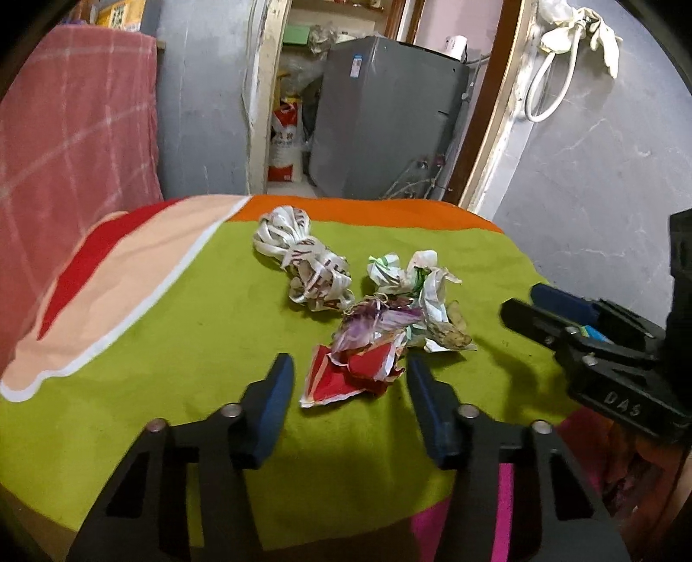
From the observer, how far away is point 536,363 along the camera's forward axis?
0.145 m

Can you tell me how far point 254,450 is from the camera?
0.062 m

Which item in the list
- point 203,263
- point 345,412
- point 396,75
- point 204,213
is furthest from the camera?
point 396,75

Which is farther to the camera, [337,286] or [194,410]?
[337,286]

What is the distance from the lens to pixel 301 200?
0.249 metres

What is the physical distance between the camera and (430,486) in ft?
0.296

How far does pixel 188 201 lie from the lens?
0.229 meters

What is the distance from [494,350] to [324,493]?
136 millimetres

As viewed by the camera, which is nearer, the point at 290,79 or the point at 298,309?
the point at 298,309

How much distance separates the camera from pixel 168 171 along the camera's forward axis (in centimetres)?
46.0

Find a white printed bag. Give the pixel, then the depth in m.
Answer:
(303, 264), 0.151 m

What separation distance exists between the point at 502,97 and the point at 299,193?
3.592 feet

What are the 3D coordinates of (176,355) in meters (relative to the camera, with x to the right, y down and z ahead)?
(-0.091, 0.034, 0.117)

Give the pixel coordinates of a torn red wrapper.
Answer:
(350,376)

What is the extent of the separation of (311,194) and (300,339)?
1344 mm

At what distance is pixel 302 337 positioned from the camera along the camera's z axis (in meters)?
0.147

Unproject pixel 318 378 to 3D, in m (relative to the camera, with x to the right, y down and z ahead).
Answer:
(-0.013, 0.039, 0.114)

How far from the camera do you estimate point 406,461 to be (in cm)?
10.1

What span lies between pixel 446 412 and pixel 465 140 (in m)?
0.990
